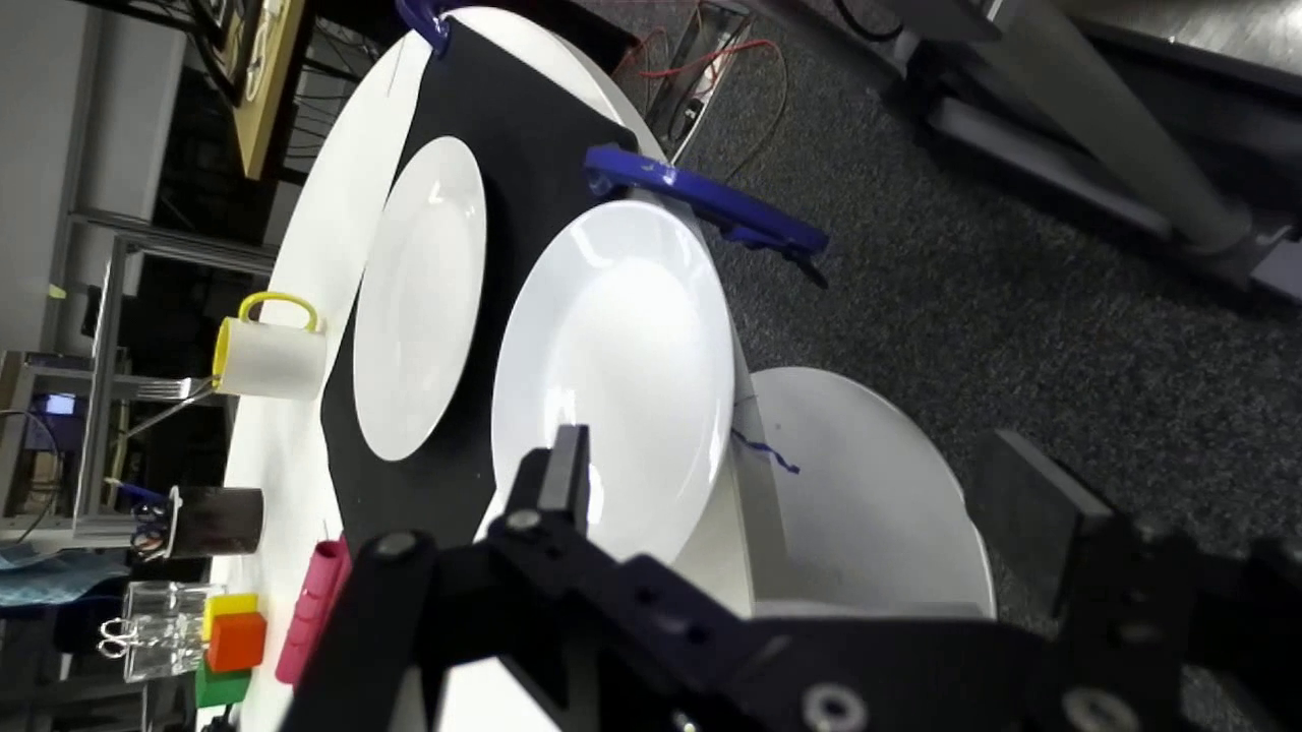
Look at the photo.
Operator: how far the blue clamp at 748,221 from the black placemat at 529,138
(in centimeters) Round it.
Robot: approximately 18cm
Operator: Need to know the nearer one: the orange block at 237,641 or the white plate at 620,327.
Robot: the white plate
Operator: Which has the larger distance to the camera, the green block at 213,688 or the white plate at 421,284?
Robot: the green block
